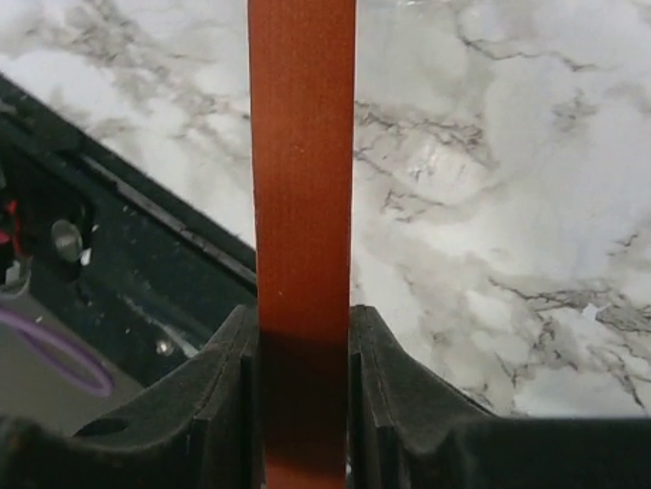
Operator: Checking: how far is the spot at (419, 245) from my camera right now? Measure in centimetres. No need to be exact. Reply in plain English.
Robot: The spot at (419, 245) sits 27 centimetres from the camera.
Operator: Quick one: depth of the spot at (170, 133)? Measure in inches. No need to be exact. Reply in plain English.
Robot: From the viewpoint of this photo, the spot at (170, 133) is 13 inches away.
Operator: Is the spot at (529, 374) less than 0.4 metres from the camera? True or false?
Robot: True
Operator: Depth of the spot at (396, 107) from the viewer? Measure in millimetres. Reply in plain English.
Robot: From the viewpoint of this photo, the spot at (396, 107) is 252 millimetres away.
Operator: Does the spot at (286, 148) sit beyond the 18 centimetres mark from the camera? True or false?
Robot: False
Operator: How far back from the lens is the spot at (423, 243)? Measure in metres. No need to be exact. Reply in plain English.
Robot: The spot at (423, 243) lies at roughly 0.27 metres from the camera.
